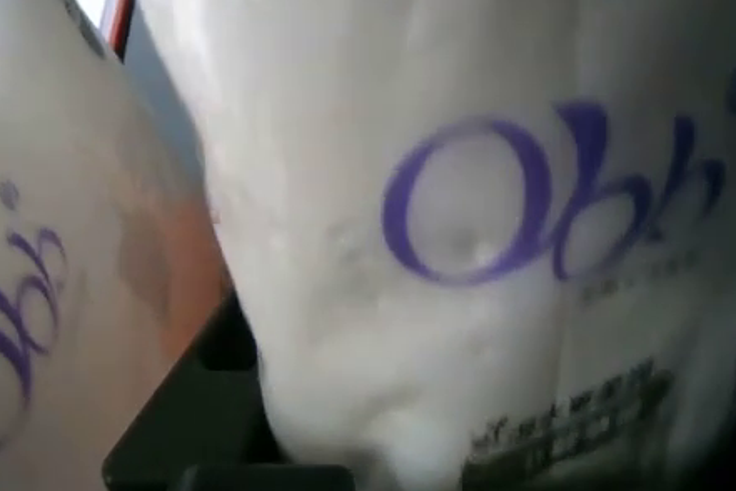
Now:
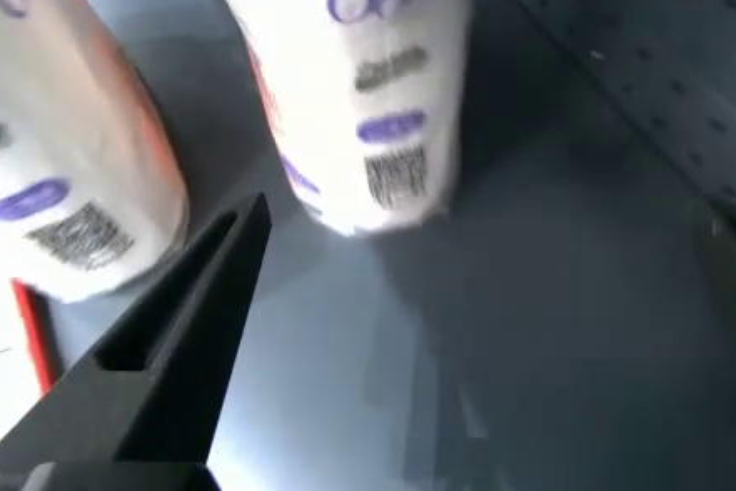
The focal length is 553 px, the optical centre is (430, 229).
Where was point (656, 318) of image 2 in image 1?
out of view
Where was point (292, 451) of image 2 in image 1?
out of view
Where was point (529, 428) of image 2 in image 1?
out of view
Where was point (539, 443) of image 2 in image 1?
out of view
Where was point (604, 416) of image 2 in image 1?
out of view
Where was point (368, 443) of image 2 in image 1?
out of view
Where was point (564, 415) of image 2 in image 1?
out of view
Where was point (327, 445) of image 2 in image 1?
out of view
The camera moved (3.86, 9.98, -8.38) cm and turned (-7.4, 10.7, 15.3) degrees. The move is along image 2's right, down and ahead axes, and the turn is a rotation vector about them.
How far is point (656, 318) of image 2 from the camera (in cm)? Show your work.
In image 1: out of view, so can't triangulate
Estimated depth ≈ 23.5 cm
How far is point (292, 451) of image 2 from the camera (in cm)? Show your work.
In image 1: out of view, so can't triangulate
Estimated depth ≈ 20.5 cm
